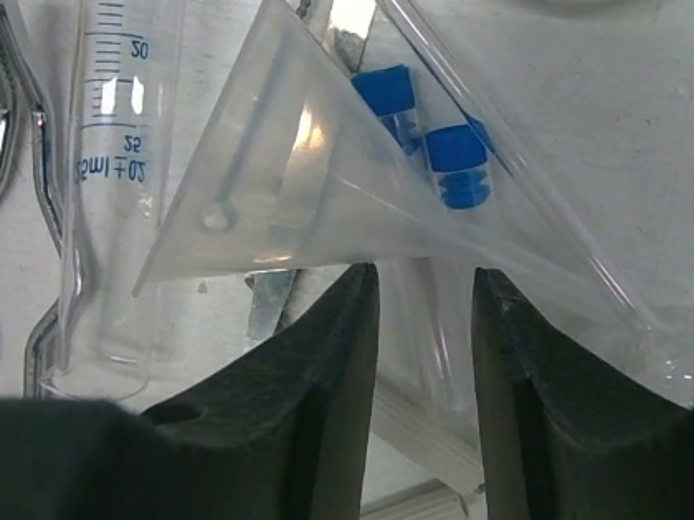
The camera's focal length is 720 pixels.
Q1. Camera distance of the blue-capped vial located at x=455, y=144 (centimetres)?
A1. 15.5 cm

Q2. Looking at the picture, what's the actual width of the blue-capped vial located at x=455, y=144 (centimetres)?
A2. 1.2 cm

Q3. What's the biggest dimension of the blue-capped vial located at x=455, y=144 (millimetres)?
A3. 18 mm

